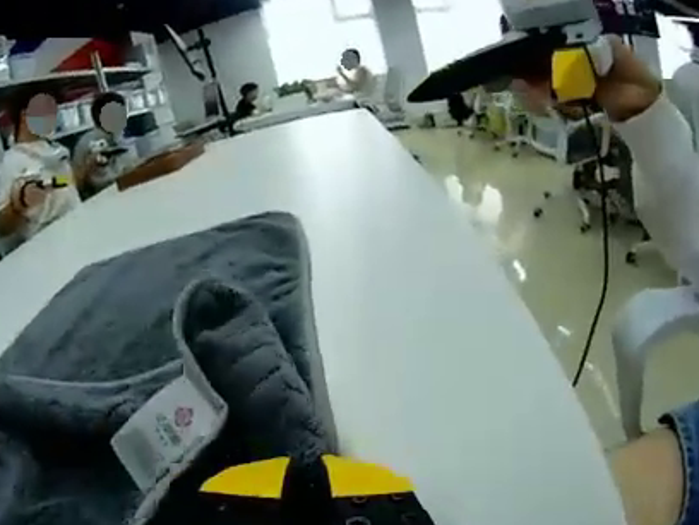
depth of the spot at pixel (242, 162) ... 89.3 centimeters
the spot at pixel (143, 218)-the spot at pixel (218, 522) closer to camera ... the spot at pixel (218, 522)
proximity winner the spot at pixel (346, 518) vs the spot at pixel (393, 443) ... the spot at pixel (346, 518)
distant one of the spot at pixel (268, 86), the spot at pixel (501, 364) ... the spot at pixel (268, 86)
